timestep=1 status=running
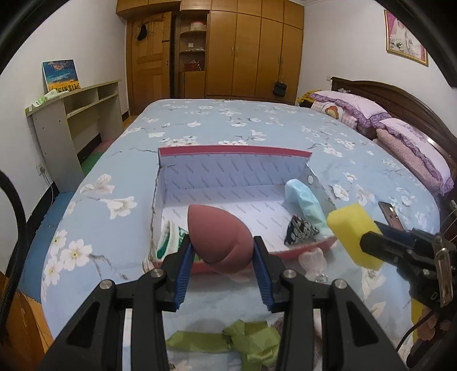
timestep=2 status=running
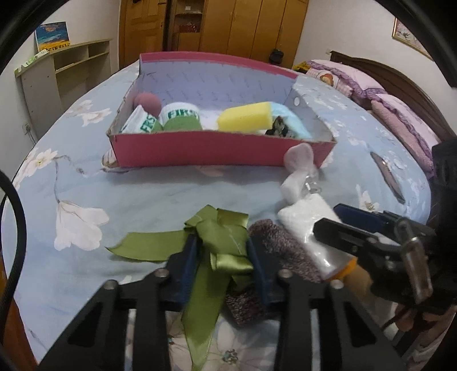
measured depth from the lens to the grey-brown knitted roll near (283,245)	5 inches
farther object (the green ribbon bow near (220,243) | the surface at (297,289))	the green ribbon bow near (220,243)
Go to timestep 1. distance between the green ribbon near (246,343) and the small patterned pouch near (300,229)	7 inches
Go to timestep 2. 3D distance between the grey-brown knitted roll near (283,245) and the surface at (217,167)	4 inches
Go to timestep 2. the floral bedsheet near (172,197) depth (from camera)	6 inches
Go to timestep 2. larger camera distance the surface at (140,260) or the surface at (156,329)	the surface at (140,260)
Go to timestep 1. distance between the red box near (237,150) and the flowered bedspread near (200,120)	19 inches
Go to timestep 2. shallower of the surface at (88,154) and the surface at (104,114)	the surface at (88,154)
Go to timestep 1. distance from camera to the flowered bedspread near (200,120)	27 inches
